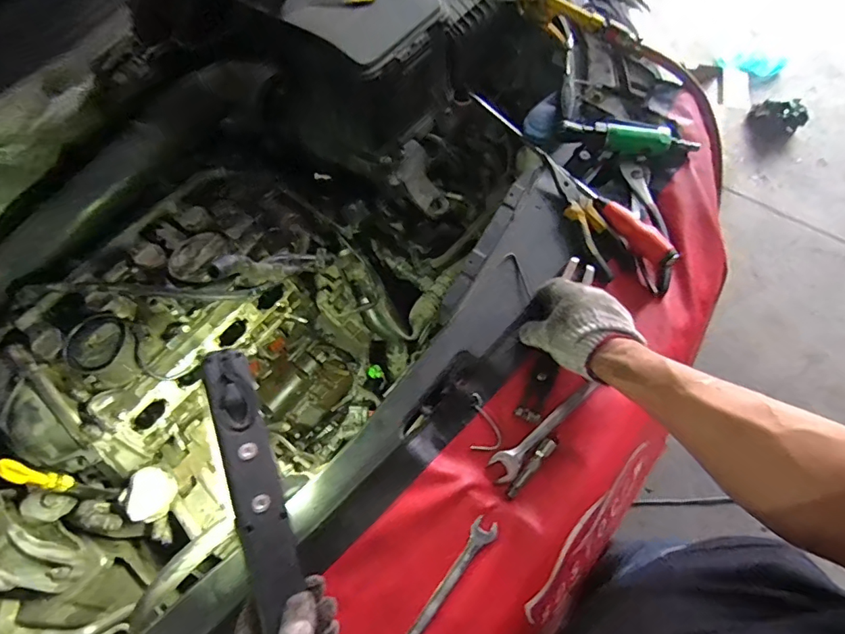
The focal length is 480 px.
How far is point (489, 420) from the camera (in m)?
0.54
